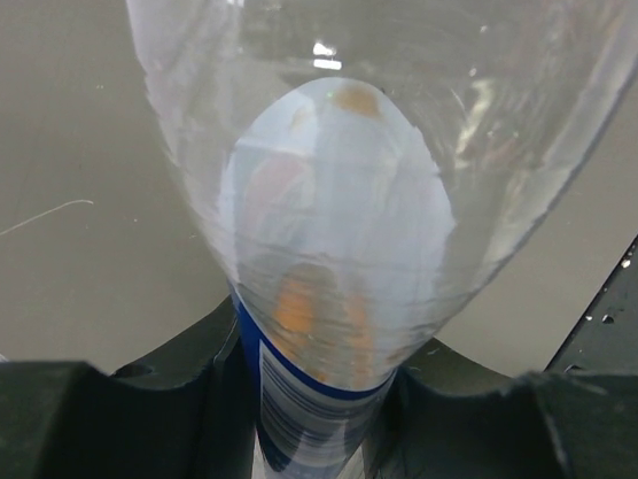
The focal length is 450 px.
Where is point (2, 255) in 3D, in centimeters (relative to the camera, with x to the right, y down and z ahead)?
(-36.6, 1.9, 50.3)

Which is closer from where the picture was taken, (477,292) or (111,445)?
(111,445)

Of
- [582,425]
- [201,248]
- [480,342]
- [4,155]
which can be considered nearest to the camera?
[582,425]

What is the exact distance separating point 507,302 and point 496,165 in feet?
0.33

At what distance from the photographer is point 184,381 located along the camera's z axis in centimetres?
6.6

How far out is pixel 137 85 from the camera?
415 millimetres

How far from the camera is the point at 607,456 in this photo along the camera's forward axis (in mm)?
35

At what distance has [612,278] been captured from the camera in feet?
1.02

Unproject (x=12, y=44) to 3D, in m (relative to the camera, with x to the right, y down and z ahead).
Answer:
(-0.329, -0.209, 0.460)

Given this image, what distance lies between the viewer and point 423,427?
0.06 m

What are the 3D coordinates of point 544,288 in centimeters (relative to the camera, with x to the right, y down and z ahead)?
(16.2, 3.5, 32.6)

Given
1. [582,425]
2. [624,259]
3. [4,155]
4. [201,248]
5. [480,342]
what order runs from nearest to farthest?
[582,425]
[624,259]
[480,342]
[201,248]
[4,155]

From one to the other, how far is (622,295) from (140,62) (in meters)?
0.44

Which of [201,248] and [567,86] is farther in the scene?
[201,248]

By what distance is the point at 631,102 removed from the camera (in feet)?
0.97

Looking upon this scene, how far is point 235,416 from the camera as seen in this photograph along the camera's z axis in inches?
3.29

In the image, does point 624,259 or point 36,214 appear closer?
point 624,259

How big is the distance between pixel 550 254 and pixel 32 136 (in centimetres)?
50.8

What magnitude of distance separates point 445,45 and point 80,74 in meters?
0.35

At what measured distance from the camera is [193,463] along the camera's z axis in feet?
0.21

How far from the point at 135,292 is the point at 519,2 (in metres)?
0.41

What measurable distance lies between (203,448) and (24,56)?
538 mm

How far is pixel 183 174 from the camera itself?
41.0 cm
